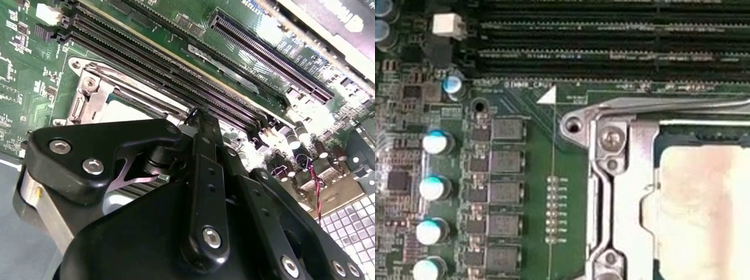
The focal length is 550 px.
<question>Compute the depth of the cpu near (722, 215) in camera coordinates. Use mm.</question>
<answer>approximately 172 mm</answer>
<question>So how far away from us is the spot at (431, 21) in this picture? Use mm.</question>
<answer>approximately 194 mm</answer>
<question>Find the distance between the spot at (431, 21) and the cpu near (722, 215). Use mm.</question>
<answer>approximately 119 mm</answer>
<question>distance from camera to the spot at (552, 100)? Use mm.</question>
<answer>approximately 188 mm</answer>
<question>Quick one: depth of the spot at (445, 36)? Use mm.</question>
<answer>approximately 179 mm</answer>
<question>The spot at (522, 167) — depth? Use mm.</question>
<answer>approximately 183 mm</answer>
